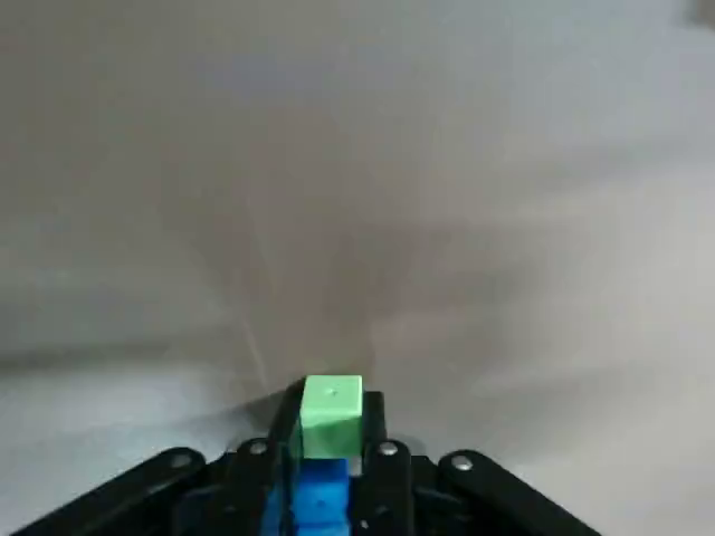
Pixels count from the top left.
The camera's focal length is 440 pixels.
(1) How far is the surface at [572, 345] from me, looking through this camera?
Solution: around 163 mm
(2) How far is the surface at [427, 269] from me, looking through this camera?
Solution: around 142 mm
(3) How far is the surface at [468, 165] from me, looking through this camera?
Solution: around 131 mm
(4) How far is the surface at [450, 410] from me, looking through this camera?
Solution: around 166 mm
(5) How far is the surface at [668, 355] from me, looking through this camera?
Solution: around 172 mm
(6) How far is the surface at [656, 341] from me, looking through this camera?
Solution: around 168 mm
